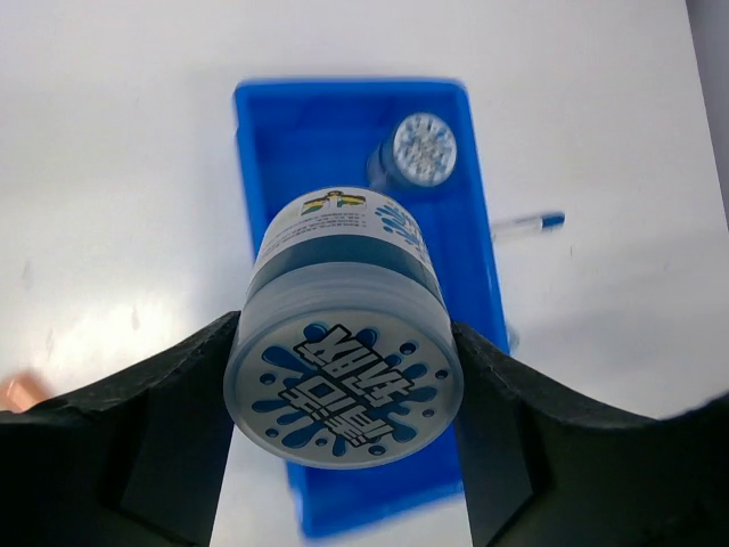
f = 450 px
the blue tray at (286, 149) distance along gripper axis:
10.8 inches
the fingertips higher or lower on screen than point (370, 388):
higher
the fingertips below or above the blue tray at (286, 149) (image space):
below
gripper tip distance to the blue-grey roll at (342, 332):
1.7 inches
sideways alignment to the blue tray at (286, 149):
left 2.7 inches
